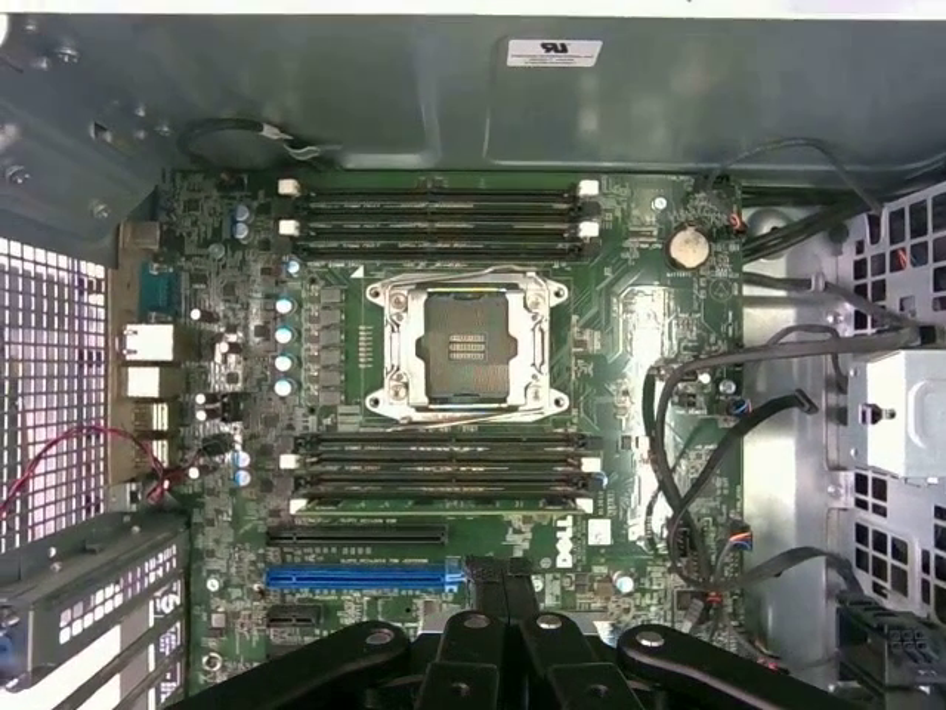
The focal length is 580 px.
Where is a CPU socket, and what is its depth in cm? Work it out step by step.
Location: (464, 333)
Edges: (384, 348), (549, 346)
Span in pixels = √((549 − 384)² + (348 − 346)²) = 165 px
True span ≈ 8.5 cm
Distance = focal length × true span / span in pixels = 580 × 8.5 / 165 = 29.9 cm
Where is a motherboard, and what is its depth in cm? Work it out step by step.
Location: (386, 369)
Edges: (136, 431), (643, 431)
Span in pixels = 643 − 136 = 507 px
True span ≈ 25.6 cm
Distance = focal length × true span / span in pixels = 580 × 25.6 / 507 = 29.3 cm
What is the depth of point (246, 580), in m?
0.30
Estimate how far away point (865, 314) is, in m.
0.30
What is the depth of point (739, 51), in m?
0.18
